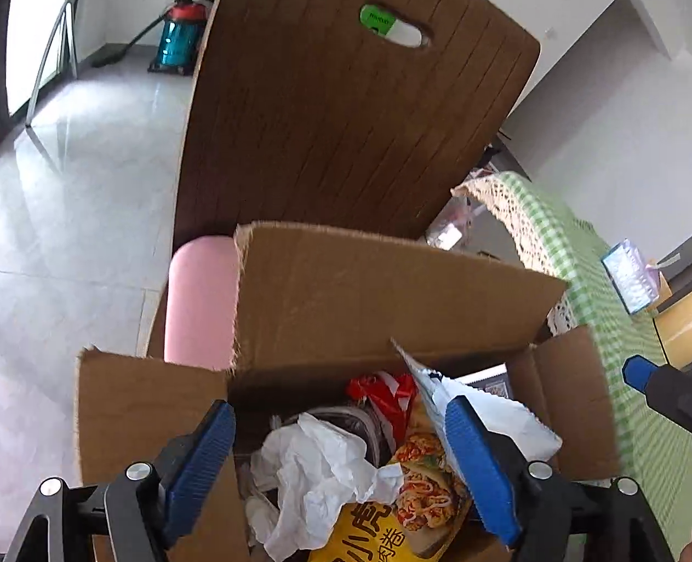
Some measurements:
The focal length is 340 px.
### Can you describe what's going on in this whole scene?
An open cardboard box holding crumpled white tissue and colourful food packaging sits in front of a brown wooden chair back, with a two-fingered gripper with blue pads reaching over it. To the right is a table with a green checked cloth and lace edging. A grey tiled floor stretches away on the left, with a teal and red vacuum cleaner in the background.

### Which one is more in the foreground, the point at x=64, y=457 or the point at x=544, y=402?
the point at x=544, y=402

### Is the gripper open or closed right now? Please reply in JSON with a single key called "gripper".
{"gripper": "open"}

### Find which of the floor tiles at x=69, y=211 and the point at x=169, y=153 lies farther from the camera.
the point at x=169, y=153

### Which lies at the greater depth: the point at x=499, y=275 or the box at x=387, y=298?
the point at x=499, y=275

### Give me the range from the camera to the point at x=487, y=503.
6.6 cm

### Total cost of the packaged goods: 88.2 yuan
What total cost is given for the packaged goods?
88.2 yuan

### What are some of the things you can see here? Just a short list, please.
Cardboard box, crumpled tissue, food packaging, chair, checked tablecloth, vacuum cleaner

